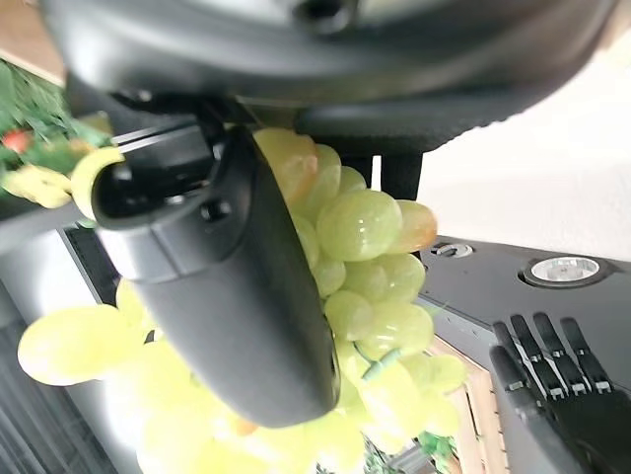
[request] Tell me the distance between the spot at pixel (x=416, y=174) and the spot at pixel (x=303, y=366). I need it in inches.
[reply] They're about 3.8 inches apart.
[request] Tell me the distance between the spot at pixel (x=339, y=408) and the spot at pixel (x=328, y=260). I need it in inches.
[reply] They're about 2.2 inches apart.
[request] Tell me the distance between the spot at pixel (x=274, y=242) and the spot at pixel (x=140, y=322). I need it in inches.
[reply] They're about 2.5 inches apart.
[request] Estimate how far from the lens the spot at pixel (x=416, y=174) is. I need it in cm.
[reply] Close to 13.1 centimeters.
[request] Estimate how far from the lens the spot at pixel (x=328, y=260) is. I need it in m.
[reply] Roughly 0.099 meters.
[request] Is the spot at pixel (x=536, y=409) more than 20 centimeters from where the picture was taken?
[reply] yes
